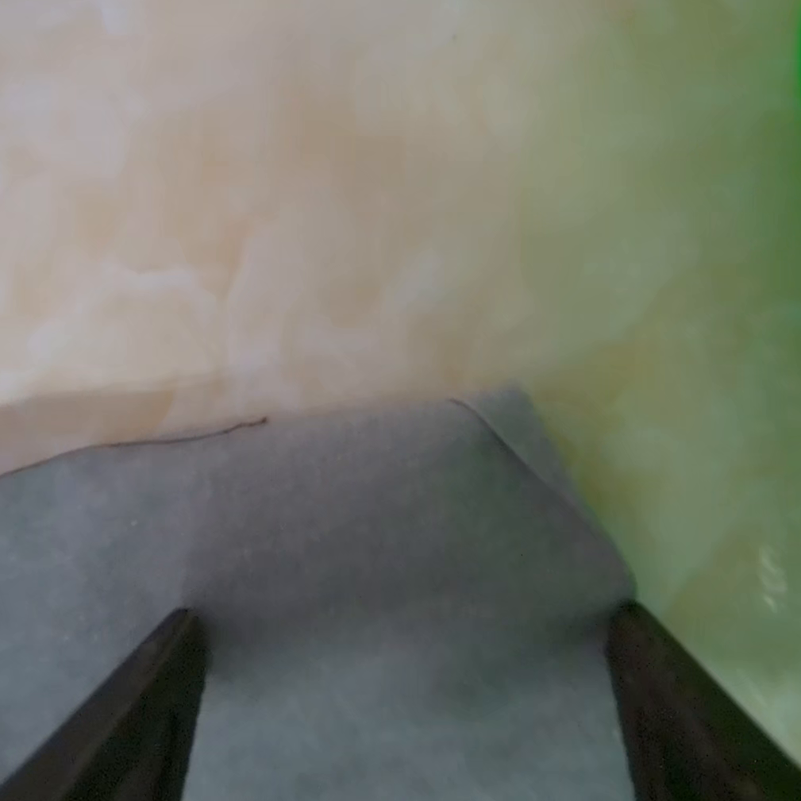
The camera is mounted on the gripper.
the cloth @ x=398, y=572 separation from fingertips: 1.0 cm
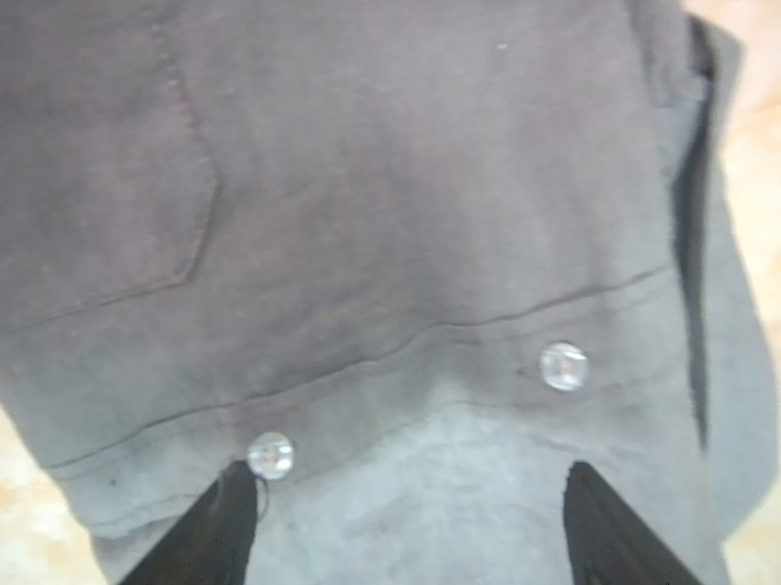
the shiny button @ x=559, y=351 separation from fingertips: 6.6 cm
